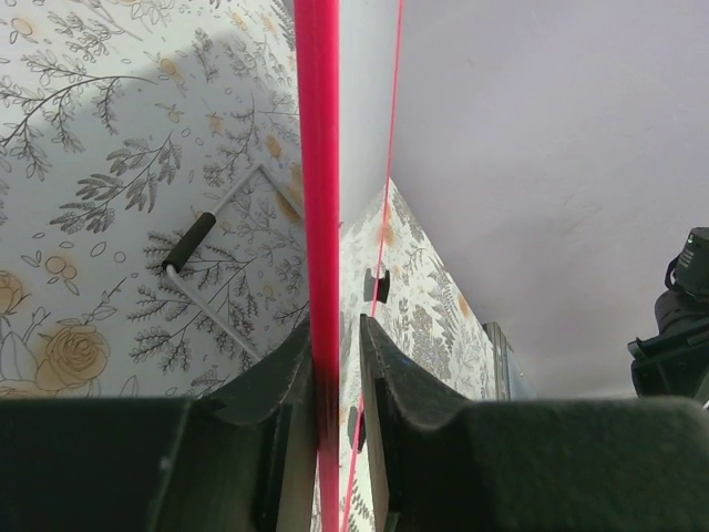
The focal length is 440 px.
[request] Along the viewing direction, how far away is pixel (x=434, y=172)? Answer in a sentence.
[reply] The z-distance from the camera to pixel (x=434, y=172) is 0.643 m.
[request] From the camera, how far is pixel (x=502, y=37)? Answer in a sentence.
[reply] Measured from the camera, pixel (x=502, y=37) is 0.520 m away.
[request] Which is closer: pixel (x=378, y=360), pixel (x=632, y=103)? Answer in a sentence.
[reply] Out of pixel (x=378, y=360) and pixel (x=632, y=103), closest to the camera is pixel (x=378, y=360).
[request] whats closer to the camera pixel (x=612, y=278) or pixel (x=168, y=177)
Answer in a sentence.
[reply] From the camera's viewpoint, the closer of pixel (x=612, y=278) and pixel (x=168, y=177) is pixel (x=168, y=177).
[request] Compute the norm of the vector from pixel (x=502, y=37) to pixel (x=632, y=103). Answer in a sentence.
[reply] The distance from pixel (x=502, y=37) to pixel (x=632, y=103) is 0.183 m.
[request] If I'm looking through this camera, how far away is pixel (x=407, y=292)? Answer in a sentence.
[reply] From the lens, pixel (x=407, y=292) is about 0.526 m away.
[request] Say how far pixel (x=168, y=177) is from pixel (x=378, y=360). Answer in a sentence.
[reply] The distance of pixel (x=168, y=177) from pixel (x=378, y=360) is about 0.223 m.
